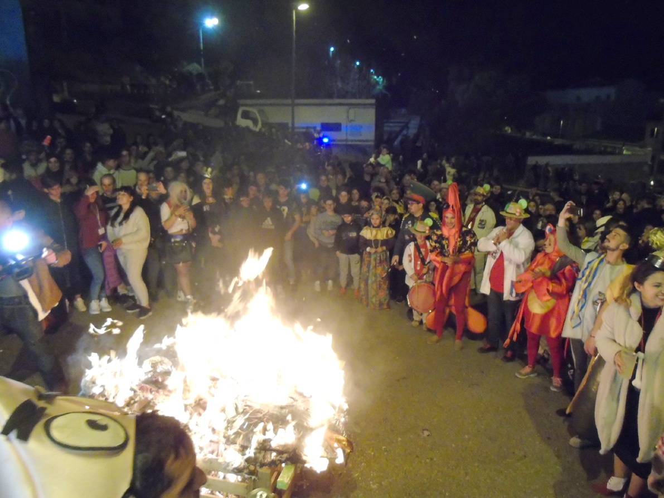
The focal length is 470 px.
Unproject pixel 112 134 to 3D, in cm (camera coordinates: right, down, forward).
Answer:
(-582, -304, 1250)

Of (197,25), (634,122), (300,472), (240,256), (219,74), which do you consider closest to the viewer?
(300,472)

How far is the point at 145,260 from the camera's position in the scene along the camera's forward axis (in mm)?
7453

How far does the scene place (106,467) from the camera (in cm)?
158

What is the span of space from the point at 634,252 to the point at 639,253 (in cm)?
112

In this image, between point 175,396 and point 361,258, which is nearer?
point 175,396

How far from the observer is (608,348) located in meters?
3.79

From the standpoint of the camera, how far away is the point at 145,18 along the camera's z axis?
28.4 m

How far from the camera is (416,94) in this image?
44219 millimetres

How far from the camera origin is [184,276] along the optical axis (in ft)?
24.6

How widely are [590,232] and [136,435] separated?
6198 millimetres

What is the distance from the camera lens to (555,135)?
127ft

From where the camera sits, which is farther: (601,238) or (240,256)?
(240,256)

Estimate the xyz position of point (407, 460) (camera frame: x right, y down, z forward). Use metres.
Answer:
(0.68, 1.91, 4.26)

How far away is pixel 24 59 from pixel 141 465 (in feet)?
49.7

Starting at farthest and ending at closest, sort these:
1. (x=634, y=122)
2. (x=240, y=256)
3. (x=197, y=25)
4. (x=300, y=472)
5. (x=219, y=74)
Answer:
(x=634, y=122) > (x=197, y=25) > (x=219, y=74) > (x=240, y=256) > (x=300, y=472)

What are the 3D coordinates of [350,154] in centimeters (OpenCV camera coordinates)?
(100, -498, 2495)

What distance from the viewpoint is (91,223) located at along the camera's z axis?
22.8ft

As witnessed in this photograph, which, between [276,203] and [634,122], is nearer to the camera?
[276,203]

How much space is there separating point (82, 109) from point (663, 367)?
18.4 metres

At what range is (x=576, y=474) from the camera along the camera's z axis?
413 cm

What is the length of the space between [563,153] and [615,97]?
22.2 meters

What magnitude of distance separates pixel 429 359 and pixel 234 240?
3.66 metres
